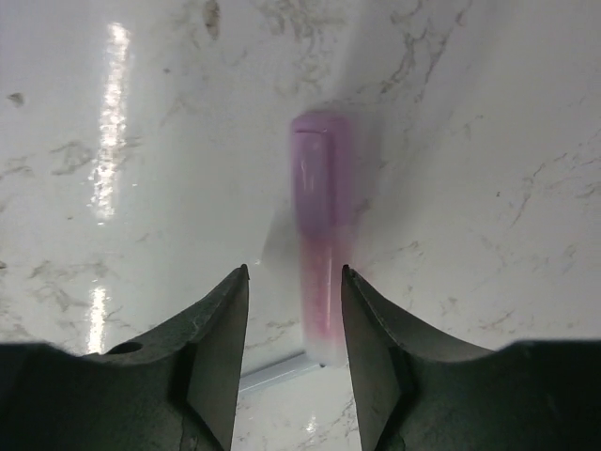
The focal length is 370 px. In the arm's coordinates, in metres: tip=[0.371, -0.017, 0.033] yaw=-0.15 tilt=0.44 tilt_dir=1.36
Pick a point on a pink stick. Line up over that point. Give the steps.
Pink stick: at (319, 216)
Going straight down, the gripper lands at: (293, 253)
Gap right in the picture ≈ 0.011 m
Gap up in the picture ≈ 0.018 m
Picture right, in the arm's axes = (cos(yaw), sin(yaw)) = (cos(-0.15), sin(-0.15)) = (0.989, -0.149)
Picture up, in the arm's axes = (-sin(yaw), cos(yaw)) = (0.149, 0.989)
Move = gap right × picture right + gap up × picture up = 0.011 × (0.989, -0.149) + 0.018 × (0.149, 0.989) = (0.014, 0.016) m
Goal = tip + move = (0.371, -0.017) + (0.014, 0.016) = (0.385, -0.001) m
Length of the move = √(0.014² + 0.016²) = 0.021 m
Already lined up (within 0.02 m)? 0.021 ≥ 0.02, so no
